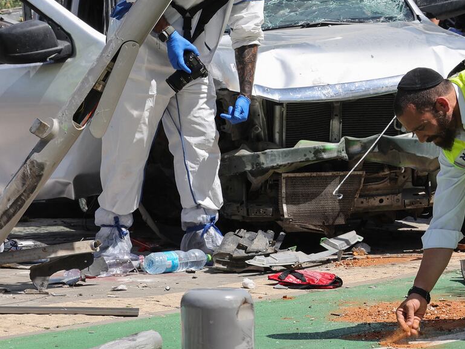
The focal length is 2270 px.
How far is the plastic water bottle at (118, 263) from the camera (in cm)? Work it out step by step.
Opposite edges: (100, 264), (140, 261)
Real span ≈ 22.4 cm
Span in pixels = √((140 - 100)² + (264 - 261)²) = 40 px
Depth = focal length × real span / span in pixels = 2270 × 22.4 / 40 = 1271.2 cm
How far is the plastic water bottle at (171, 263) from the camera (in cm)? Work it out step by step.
Opposite edges: (141, 264), (209, 258)
Real span ≈ 39.1 cm
Span in pixels = √((209 - 141)² + (264 - 258)²) = 68 px
Depth = focal length × real span / span in pixels = 2270 × 39.1 / 68 = 1305.2 cm
